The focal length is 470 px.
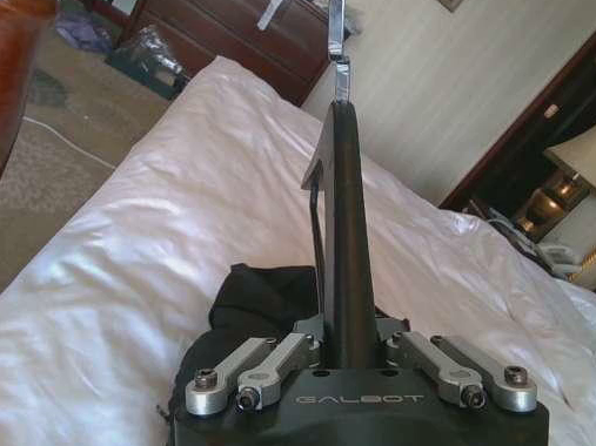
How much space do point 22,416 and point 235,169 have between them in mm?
630

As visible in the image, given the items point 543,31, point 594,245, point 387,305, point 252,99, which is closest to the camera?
point 387,305

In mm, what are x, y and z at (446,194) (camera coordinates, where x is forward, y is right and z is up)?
(3994, 1297, 251)

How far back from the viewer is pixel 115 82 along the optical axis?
8.225 feet

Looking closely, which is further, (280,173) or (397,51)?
(397,51)

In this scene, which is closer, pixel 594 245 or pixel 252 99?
pixel 252 99

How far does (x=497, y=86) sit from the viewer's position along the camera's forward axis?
3.548 m

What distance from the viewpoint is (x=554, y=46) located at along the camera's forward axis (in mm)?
3402

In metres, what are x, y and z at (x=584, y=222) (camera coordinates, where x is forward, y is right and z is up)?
(2.583, 1.657, 0.003)

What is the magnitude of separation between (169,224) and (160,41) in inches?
101.12

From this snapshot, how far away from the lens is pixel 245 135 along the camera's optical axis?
1.127m

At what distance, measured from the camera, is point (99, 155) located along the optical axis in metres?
1.887

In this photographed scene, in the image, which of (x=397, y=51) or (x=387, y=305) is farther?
(x=397, y=51)

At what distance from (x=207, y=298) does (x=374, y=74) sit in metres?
3.233

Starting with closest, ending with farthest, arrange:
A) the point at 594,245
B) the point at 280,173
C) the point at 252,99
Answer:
the point at 280,173 < the point at 252,99 < the point at 594,245

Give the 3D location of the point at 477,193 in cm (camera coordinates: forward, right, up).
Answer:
(384.0, 152.0, 25.2)

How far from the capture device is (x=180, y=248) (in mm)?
636

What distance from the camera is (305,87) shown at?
3.050m

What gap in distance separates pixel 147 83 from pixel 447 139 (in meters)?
2.341

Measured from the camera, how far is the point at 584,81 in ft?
11.060

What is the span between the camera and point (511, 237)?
239.1 cm

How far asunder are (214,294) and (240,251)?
0.381 ft

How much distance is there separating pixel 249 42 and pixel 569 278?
232.5 centimetres
